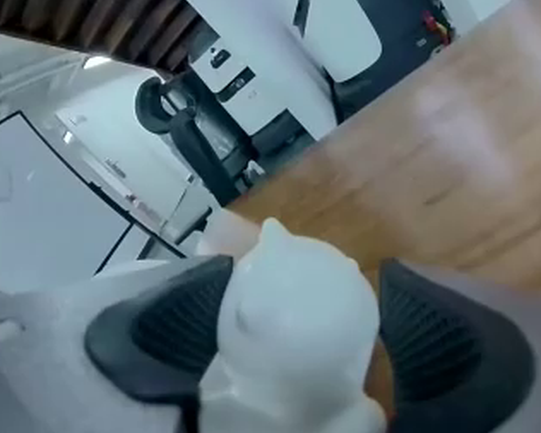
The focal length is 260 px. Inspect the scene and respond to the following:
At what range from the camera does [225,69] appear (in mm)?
1573

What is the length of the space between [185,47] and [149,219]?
79.71 inches

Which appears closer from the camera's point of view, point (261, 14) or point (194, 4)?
point (194, 4)

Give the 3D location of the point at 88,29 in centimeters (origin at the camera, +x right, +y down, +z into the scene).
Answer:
(-166.8, -145.7, 163.9)

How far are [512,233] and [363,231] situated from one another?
15.6cm

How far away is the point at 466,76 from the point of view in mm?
275

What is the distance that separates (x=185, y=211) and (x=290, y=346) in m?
3.25

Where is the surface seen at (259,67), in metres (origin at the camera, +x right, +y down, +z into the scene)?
(-0.063, -0.641, 1.004)

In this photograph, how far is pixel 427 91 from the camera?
33.2 cm

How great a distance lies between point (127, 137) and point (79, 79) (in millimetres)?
1050

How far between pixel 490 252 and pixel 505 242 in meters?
0.01

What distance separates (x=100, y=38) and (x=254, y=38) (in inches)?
74.99

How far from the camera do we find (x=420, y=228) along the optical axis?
0.23m

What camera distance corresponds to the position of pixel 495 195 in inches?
7.19

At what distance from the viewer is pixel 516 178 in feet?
0.56

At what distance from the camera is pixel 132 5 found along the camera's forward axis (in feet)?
5.44

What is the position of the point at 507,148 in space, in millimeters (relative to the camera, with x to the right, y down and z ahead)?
(232, -51, 187)

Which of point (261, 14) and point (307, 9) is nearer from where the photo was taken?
point (307, 9)

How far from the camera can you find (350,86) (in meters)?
1.22

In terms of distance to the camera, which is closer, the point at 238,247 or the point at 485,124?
the point at 485,124

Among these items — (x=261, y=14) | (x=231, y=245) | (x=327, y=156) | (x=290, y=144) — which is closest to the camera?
(x=327, y=156)

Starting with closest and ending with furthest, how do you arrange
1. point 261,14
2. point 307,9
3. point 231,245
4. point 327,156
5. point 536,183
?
point 536,183 < point 327,156 < point 231,245 < point 307,9 < point 261,14

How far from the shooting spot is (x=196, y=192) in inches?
132.34
